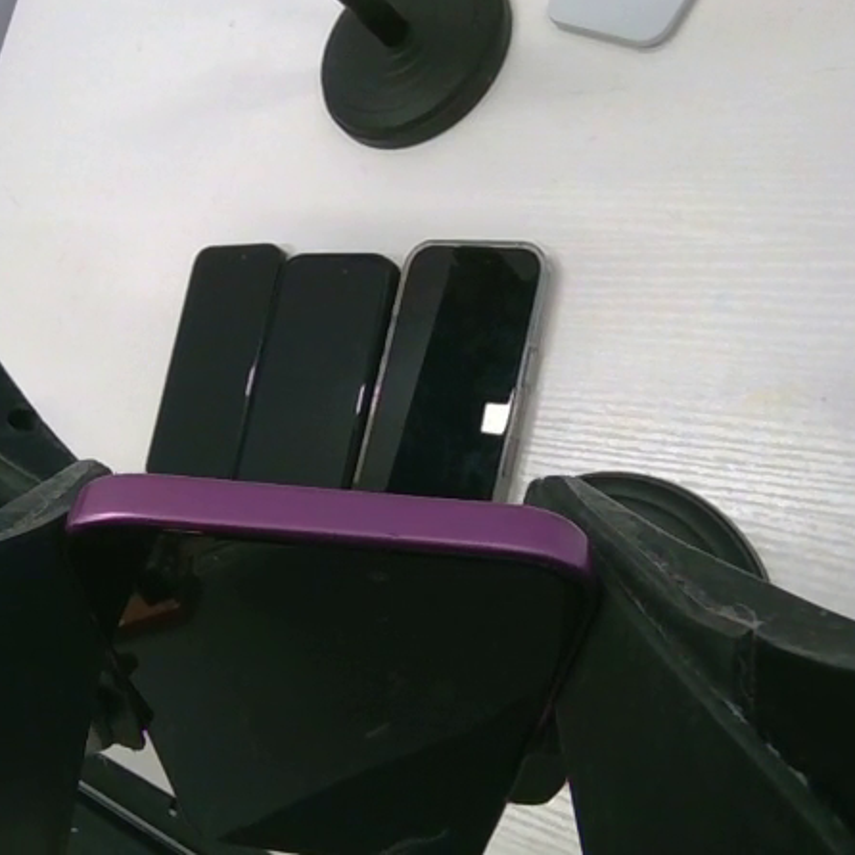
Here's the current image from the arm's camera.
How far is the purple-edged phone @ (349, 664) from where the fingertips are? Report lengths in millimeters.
approx 40 millimeters

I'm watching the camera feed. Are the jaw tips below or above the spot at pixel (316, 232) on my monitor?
below

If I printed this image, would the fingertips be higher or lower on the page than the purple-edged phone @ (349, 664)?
higher

